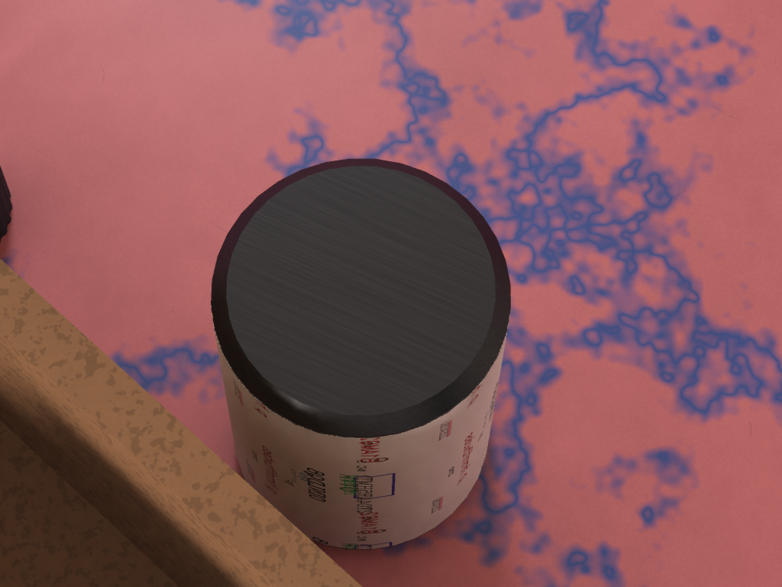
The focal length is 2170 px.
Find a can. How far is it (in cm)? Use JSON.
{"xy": [361, 348], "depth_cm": 52.6}
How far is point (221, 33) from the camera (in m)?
0.68
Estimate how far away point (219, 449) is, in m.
0.63
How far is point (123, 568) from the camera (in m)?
0.61
